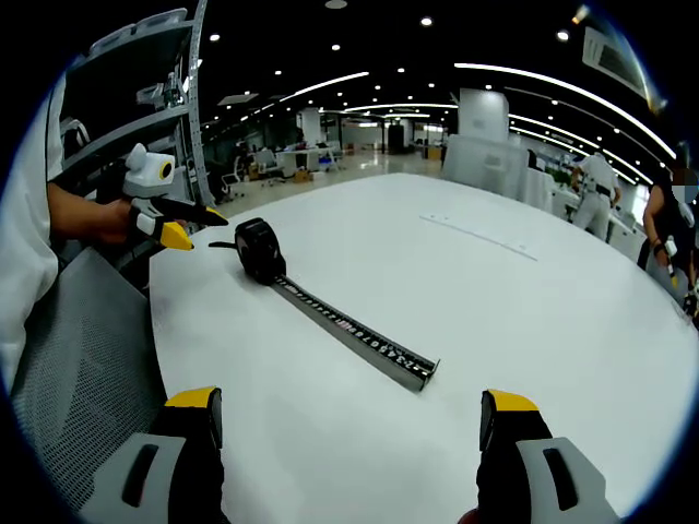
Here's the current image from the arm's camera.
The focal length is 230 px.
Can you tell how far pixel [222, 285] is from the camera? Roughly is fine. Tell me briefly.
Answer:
31 centimetres or so.
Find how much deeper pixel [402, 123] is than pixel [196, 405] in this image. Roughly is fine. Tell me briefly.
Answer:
Around 494 centimetres deeper.
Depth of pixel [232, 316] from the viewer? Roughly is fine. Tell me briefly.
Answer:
I'd say 26 centimetres.
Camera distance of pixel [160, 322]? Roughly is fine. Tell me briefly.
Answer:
About 24 centimetres.
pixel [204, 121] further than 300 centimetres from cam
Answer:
yes
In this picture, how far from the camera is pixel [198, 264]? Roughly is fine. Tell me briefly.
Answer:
37 centimetres.
